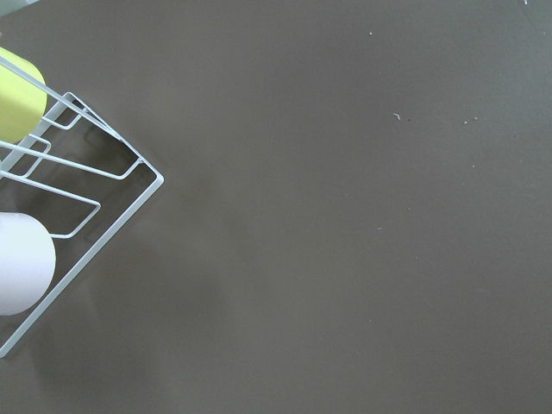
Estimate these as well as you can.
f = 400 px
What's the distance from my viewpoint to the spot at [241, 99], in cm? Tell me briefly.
Estimated at 39.7 centimeters.
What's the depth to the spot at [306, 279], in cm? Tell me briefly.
Close to 36.7 centimeters.
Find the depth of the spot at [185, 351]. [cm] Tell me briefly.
37.0 centimeters.
